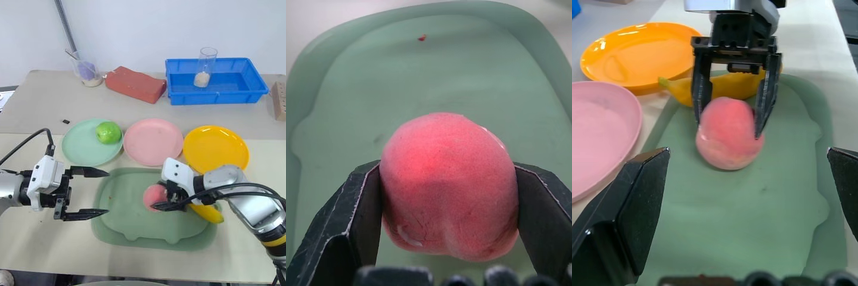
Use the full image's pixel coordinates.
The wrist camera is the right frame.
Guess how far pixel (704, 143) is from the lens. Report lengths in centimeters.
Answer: 22.0
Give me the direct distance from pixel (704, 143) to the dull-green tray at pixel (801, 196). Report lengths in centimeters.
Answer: 10.2
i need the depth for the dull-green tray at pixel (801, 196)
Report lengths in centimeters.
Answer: 21.1
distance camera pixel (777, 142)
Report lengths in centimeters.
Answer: 25.5
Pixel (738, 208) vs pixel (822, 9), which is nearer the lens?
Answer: pixel (738, 208)
